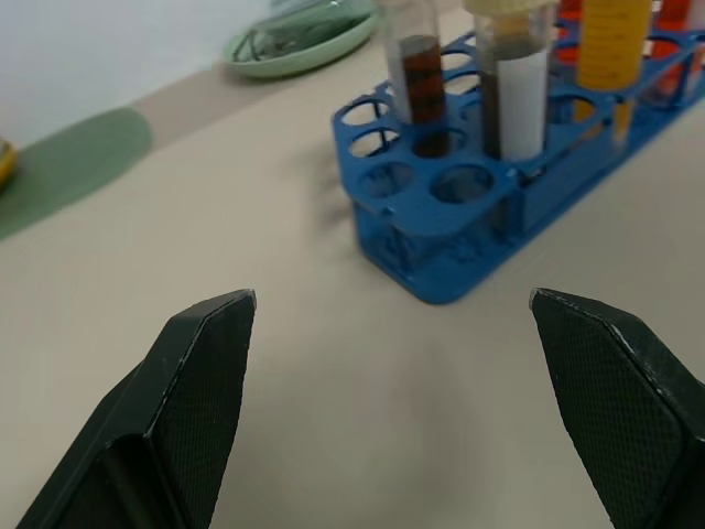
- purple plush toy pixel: Purple plush toy not found.
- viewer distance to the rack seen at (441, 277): 0.206m.
